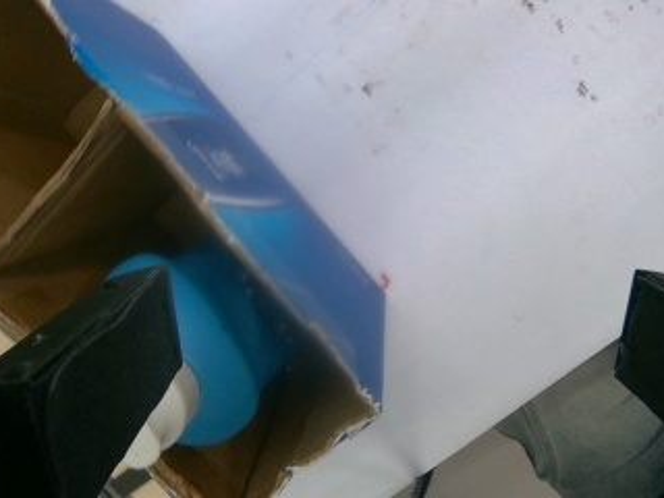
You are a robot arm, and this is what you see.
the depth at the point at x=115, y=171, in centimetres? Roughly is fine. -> 20
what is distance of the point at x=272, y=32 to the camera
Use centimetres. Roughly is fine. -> 30
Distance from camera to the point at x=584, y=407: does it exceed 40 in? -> No
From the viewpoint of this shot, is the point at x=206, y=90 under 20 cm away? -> No
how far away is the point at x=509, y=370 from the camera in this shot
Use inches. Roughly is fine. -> 13
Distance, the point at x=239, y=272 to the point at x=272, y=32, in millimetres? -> 184
